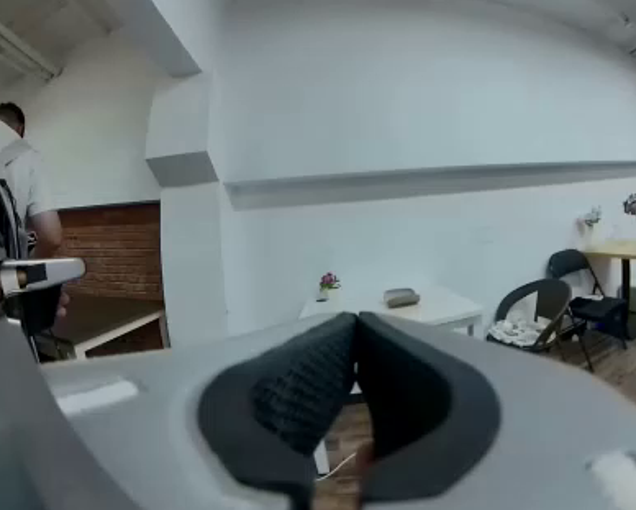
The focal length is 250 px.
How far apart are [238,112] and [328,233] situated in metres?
0.96

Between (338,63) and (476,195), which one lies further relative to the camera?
(476,195)

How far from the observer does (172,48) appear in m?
0.94

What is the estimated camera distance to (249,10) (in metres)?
1.30

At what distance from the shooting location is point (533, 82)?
3.905 ft

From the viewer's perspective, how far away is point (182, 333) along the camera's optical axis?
4.846ft

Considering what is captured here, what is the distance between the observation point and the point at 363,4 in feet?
4.05

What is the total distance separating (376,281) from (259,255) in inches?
29.47

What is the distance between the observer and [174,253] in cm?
143.7

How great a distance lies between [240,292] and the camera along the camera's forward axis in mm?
1620

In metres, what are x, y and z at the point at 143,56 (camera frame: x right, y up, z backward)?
(-1.491, 1.450, -1.399)

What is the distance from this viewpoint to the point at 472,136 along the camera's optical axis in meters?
1.28

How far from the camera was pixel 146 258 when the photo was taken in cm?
168.6

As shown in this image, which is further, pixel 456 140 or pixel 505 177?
pixel 505 177

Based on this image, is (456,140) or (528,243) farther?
(528,243)

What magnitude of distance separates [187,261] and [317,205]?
846 mm

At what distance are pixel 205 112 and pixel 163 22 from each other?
52.4 centimetres

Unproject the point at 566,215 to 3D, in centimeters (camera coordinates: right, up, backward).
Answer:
(202.1, 19.7, -142.9)

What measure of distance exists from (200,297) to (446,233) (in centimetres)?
157.3

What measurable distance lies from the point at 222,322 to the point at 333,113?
1394mm

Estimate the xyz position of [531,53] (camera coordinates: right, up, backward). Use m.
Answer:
(1.818, 1.631, -1.157)
